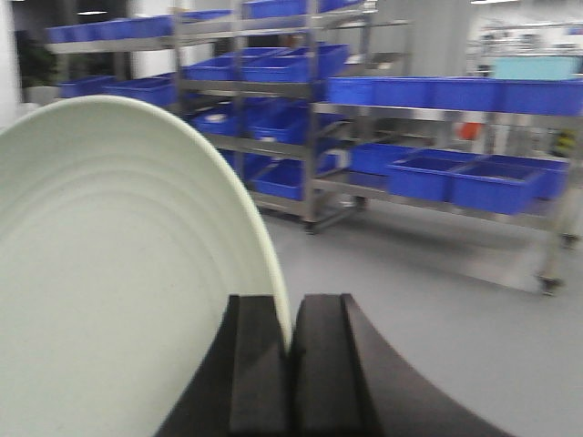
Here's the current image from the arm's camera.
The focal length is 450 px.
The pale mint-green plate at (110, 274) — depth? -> 0.17 meters
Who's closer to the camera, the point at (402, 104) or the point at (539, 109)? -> the point at (539, 109)
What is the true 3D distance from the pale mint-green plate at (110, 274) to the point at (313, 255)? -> 2.47 meters
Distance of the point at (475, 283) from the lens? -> 2.25 meters
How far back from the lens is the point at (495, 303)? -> 2.09 meters
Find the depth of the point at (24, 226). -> 0.19 meters
